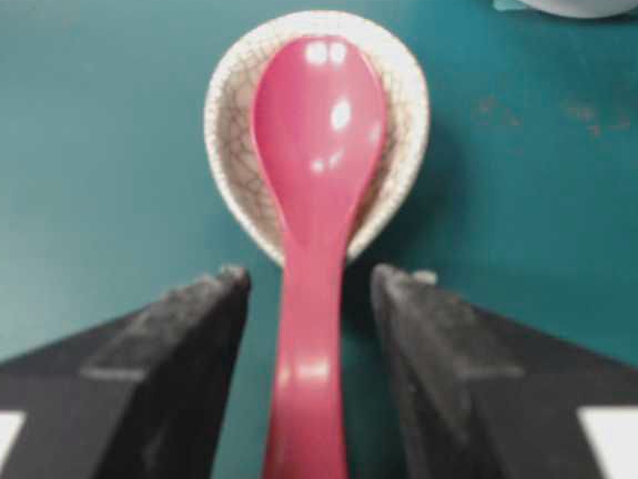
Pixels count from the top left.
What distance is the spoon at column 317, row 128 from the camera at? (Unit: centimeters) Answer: 20.5cm
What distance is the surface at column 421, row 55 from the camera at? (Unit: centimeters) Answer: 25.3cm
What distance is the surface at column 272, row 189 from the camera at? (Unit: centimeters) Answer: 19.5cm
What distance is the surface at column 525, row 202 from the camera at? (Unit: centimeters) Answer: 22.0cm
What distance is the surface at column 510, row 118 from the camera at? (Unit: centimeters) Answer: 23.7cm
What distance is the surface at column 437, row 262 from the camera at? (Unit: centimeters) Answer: 20.9cm
